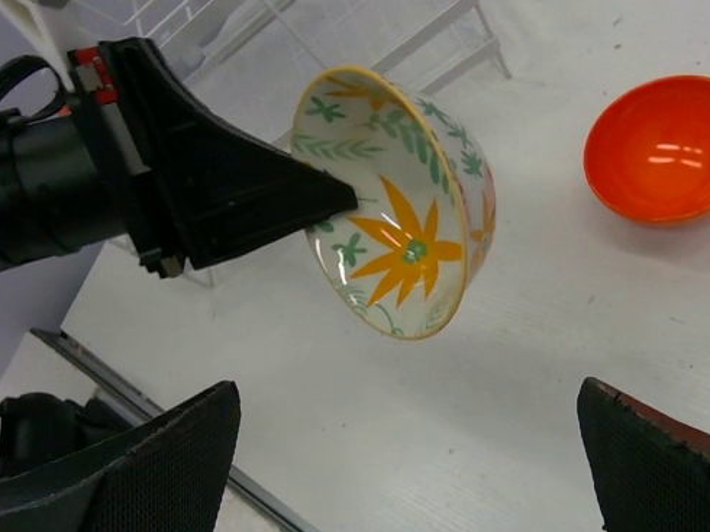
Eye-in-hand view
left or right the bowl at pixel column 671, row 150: right
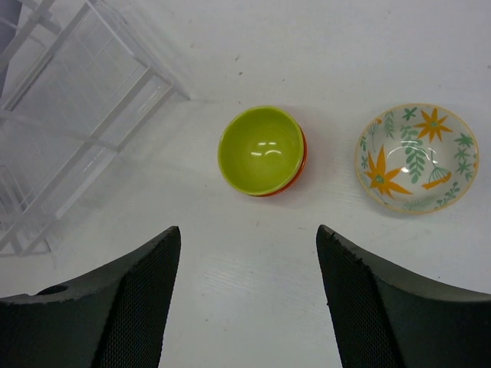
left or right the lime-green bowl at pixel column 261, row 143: right
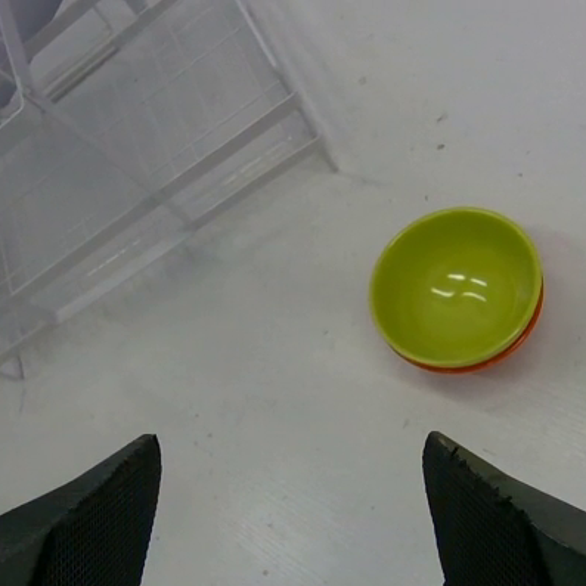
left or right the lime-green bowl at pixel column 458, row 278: right
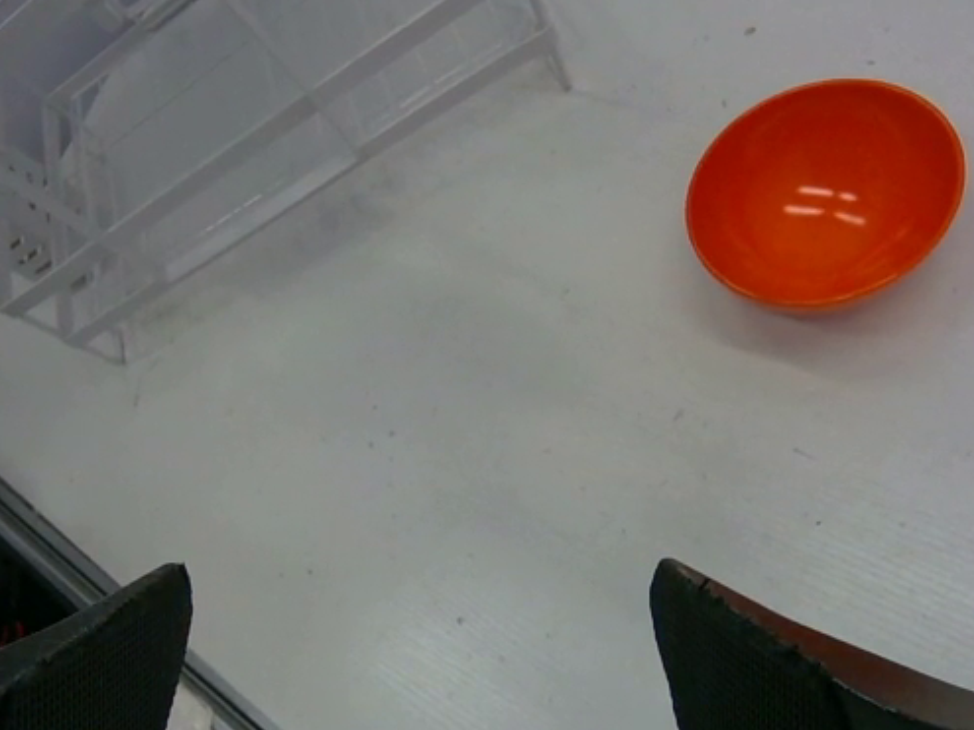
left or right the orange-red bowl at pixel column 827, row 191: right
